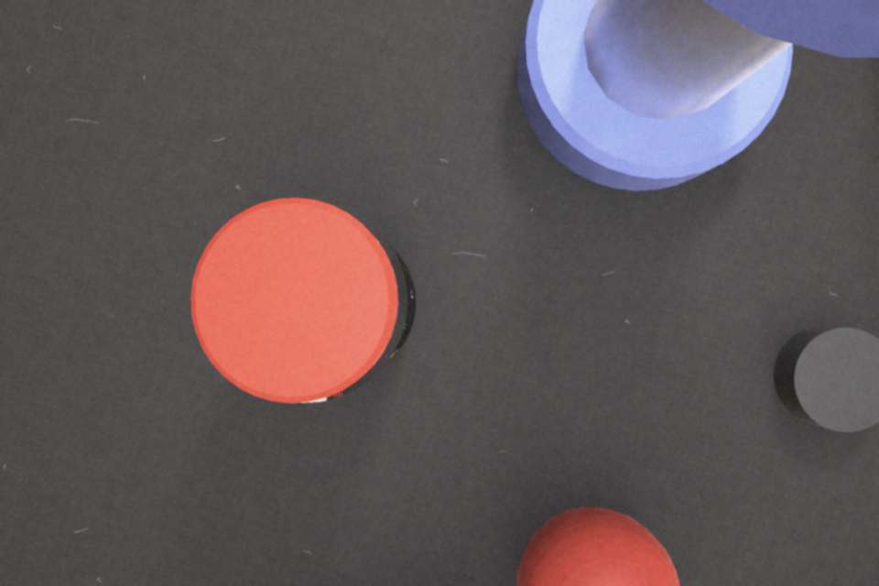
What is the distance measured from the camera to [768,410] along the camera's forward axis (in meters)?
0.284

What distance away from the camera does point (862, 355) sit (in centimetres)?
26.8

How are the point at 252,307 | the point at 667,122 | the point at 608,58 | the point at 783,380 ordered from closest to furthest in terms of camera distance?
the point at 252,307 → the point at 608,58 → the point at 667,122 → the point at 783,380

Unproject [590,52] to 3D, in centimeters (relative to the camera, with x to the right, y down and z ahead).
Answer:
(5.9, -9.5, 24.6)

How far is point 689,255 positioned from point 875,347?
8.5 centimetres

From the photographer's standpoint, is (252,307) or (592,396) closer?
(252,307)

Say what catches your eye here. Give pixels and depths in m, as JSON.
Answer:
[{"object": "cap", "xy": [830, 377], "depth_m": 0.267}]

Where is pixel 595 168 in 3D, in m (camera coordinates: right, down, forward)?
(0.066, -0.052, 0.264)

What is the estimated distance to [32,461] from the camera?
0.284 metres

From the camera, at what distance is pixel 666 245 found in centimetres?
28.6

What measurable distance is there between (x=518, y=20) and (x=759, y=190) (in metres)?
0.135

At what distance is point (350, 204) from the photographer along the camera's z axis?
0.940ft

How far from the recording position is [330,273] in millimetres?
186

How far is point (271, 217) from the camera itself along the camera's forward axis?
0.186 meters

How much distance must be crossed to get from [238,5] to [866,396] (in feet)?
1.075

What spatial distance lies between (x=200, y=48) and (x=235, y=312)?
16.4 centimetres

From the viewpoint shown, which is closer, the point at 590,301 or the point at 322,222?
the point at 322,222

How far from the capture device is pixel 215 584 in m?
0.282
